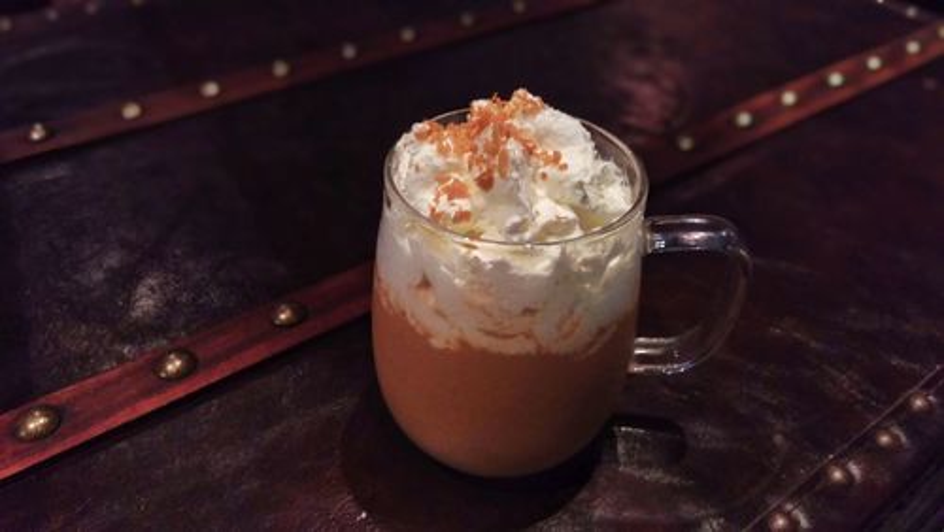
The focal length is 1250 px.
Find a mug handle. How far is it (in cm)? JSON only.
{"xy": [720, 304], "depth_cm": 41.6}
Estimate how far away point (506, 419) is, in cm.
38.2
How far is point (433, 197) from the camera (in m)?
0.37
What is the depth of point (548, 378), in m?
0.37
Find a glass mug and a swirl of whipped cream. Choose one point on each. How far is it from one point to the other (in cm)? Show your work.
Glass mug: pixel (527, 325), depth ≈ 36.2 cm
Swirl of whipped cream: pixel (508, 206), depth ≈ 36.2 cm
Offset across the image ≈ 3.5 cm
Depth offset = 36.2 − 36.2 = 0.0 cm
Distance = √(offset across the image² + depth offset²) = √(3.5² + 0.0²) = 3.5 cm
